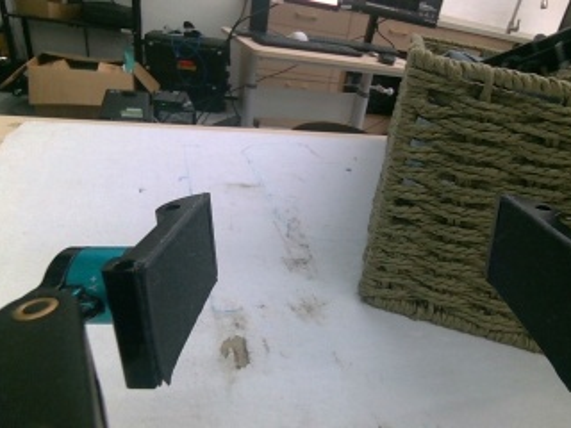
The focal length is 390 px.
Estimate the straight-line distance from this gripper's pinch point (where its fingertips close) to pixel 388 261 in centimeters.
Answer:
8.1

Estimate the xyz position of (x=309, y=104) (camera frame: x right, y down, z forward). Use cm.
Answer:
(12.2, -54.2, 190.9)

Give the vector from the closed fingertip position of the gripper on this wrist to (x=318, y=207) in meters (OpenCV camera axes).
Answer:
(0.006, -0.006, 0.175)

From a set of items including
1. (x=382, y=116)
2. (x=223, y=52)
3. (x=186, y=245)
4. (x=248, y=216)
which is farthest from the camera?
(x=382, y=116)

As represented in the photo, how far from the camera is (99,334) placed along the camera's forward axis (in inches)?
6.51

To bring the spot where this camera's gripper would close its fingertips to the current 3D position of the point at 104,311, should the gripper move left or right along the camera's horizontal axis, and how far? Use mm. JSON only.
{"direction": "left", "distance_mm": 53}

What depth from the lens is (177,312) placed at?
0.260 ft

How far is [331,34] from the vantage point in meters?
2.437

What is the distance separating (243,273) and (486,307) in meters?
0.123

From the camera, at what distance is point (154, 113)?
159.4 centimetres

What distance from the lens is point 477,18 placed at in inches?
115.13

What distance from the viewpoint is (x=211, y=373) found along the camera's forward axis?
0.507 ft

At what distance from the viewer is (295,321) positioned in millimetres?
183

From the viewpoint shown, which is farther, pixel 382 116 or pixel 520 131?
pixel 382 116

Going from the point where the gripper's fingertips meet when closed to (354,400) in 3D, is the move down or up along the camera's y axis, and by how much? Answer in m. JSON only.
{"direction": "down", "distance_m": 0.071}

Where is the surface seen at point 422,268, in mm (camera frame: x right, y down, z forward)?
(65, 26, 180)

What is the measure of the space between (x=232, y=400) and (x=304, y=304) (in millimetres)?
62

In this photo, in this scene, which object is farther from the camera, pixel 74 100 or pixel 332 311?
pixel 74 100

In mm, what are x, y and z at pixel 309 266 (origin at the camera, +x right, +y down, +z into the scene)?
(14, 30, 222)

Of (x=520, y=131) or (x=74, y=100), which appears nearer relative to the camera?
(x=520, y=131)

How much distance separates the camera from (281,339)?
0.173 metres

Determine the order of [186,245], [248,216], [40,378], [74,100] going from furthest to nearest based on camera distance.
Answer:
[74,100]
[248,216]
[186,245]
[40,378]

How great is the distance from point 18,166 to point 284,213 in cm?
18.7

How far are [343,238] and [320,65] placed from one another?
1.241 metres

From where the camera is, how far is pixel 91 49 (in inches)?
106.01

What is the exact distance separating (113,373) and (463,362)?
14.6 centimetres
